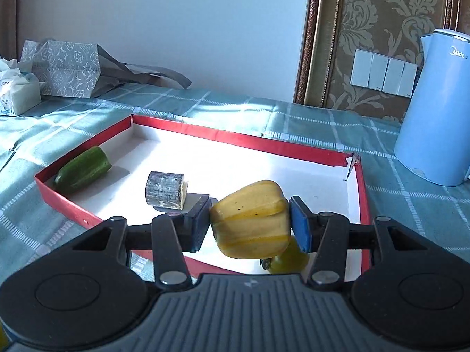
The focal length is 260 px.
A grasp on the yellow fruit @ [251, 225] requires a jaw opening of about 3.9 centimetres.
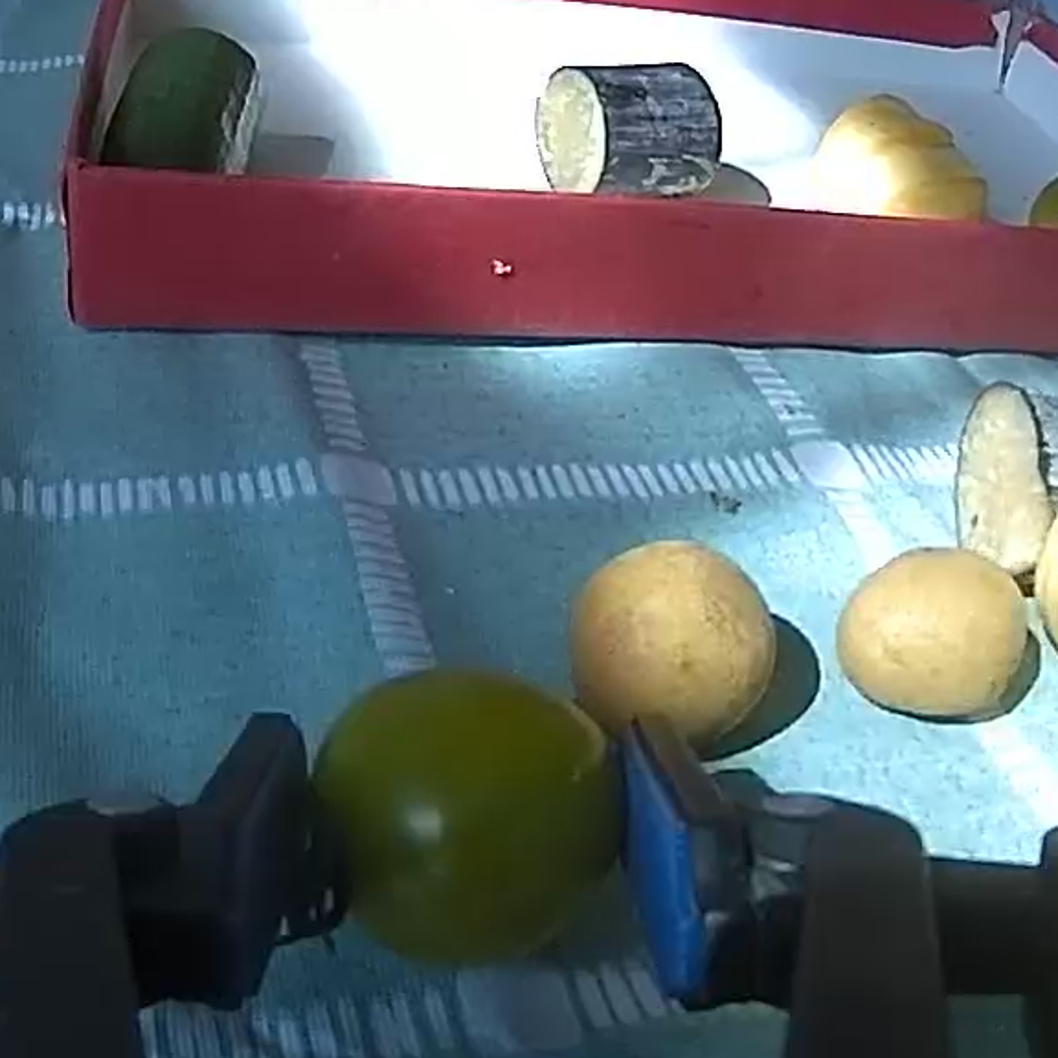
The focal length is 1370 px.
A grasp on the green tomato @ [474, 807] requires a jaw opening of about 2.8 centimetres.
